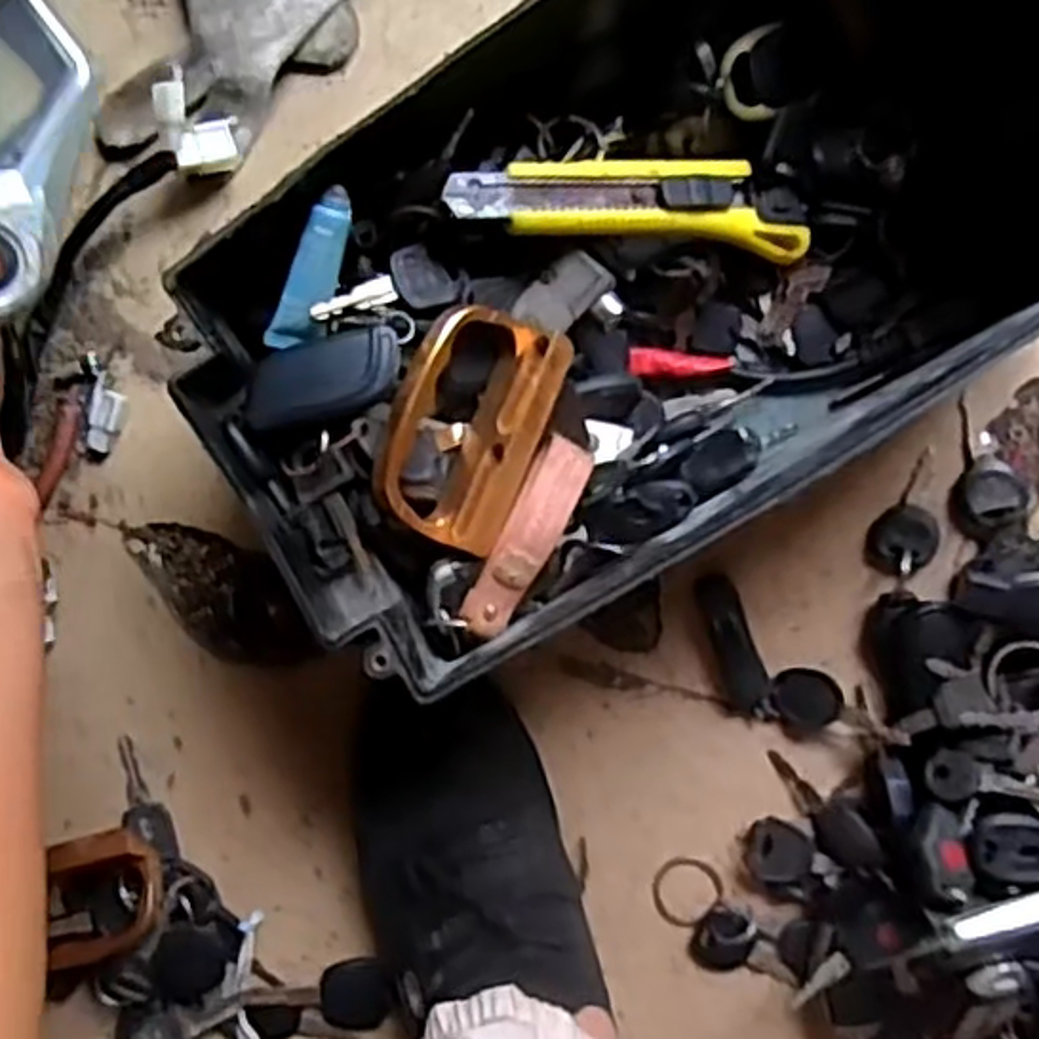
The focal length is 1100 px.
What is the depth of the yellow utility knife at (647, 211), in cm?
46.3
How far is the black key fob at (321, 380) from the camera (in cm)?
44.5
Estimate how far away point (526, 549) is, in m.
0.445
